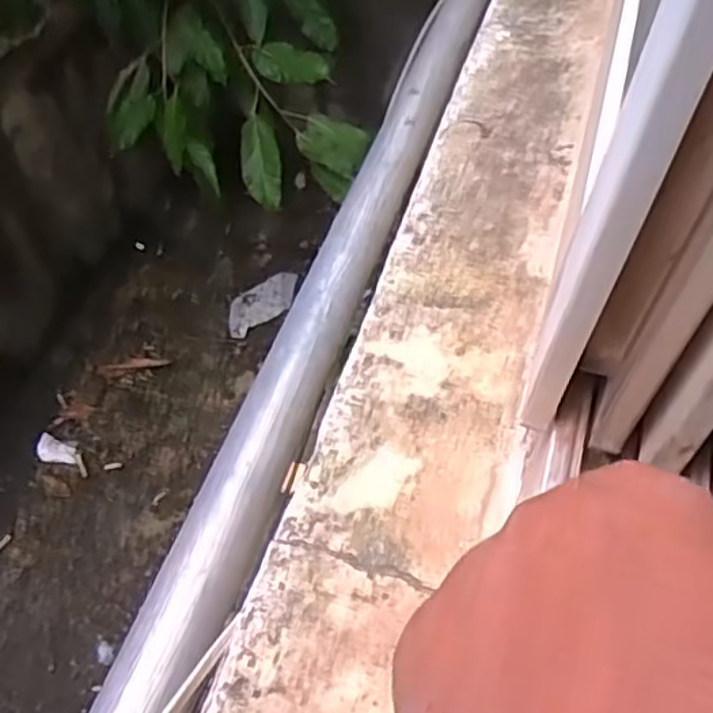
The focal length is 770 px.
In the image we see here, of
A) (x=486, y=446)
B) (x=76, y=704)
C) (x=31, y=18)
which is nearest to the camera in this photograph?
(x=486, y=446)

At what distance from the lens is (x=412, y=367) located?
362mm

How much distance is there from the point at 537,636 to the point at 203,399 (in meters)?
1.463

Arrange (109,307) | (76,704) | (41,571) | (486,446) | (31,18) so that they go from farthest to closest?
(109,307), (31,18), (41,571), (76,704), (486,446)

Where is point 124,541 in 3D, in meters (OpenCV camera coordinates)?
(-0.407, 0.324, 1.327)

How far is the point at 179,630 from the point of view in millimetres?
529

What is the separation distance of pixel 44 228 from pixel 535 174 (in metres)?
1.366

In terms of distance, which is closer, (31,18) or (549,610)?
(549,610)

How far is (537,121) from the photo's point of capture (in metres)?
0.483

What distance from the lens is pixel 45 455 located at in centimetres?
142.2

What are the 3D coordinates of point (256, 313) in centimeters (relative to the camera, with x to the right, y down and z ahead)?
(-22.5, -9.6, 172.1)

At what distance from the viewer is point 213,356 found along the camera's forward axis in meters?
1.628

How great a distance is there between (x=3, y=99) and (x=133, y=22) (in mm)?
282

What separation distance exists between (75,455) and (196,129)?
26.17 inches

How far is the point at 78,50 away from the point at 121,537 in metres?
0.943

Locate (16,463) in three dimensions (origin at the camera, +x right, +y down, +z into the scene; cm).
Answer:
(-63.1, 20.0, 141.3)

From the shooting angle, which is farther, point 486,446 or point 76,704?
point 76,704

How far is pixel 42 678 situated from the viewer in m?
1.165

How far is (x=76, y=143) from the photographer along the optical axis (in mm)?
1671

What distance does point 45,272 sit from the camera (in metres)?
1.592

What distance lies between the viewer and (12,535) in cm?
131.6

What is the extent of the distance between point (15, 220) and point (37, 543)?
24.36 inches

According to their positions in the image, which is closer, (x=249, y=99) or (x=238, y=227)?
(x=249, y=99)
